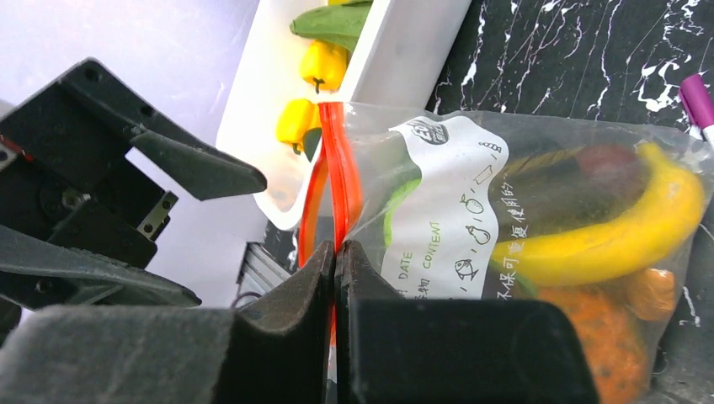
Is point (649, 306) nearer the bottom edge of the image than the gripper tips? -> yes
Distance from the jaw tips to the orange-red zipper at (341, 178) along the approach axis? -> 1.7cm
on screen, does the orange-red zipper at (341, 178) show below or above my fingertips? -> above
